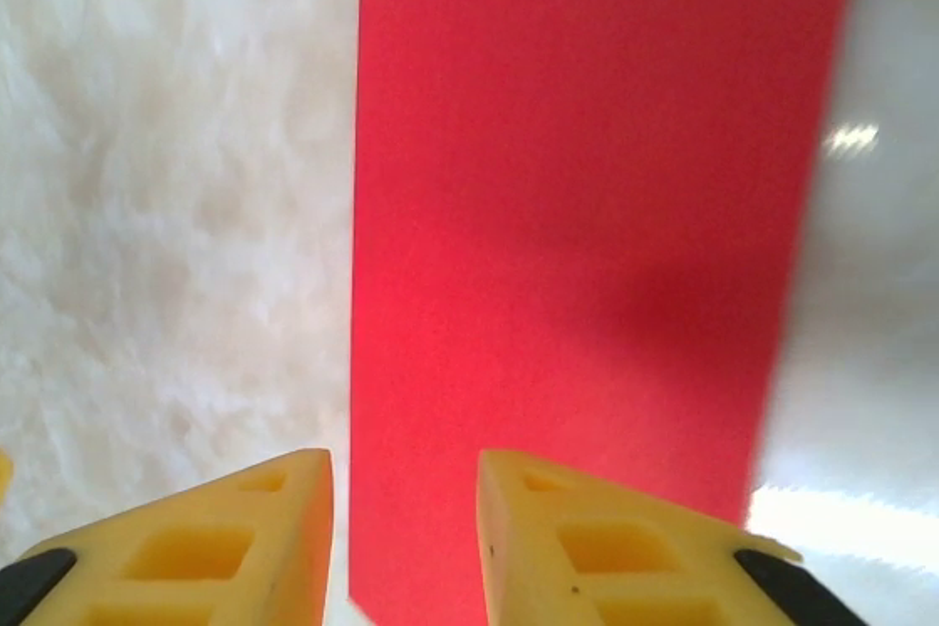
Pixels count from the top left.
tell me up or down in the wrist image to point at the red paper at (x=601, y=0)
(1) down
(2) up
(2) up
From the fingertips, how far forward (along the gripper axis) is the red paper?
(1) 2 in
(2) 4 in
(1) 2 in
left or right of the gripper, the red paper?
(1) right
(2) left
(1) right
